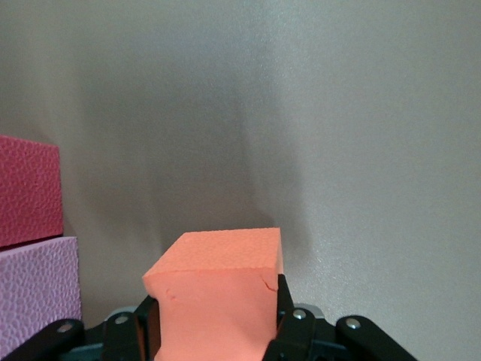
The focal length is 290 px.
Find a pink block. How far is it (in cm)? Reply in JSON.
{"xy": [31, 195], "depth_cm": 17.1}
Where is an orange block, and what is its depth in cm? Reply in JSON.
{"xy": [213, 283], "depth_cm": 12.1}
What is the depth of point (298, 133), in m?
0.188
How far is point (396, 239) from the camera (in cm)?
18.2
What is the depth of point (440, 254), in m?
0.180
